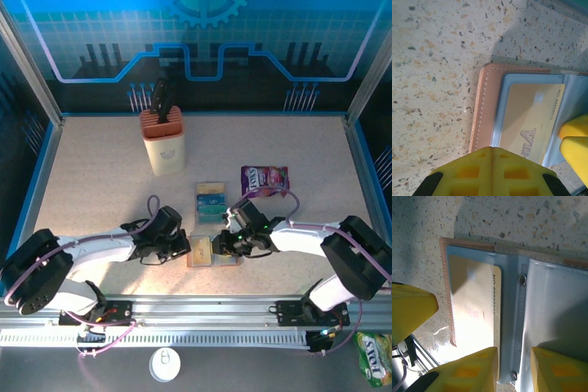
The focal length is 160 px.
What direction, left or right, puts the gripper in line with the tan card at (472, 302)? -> Left, judging by the image.
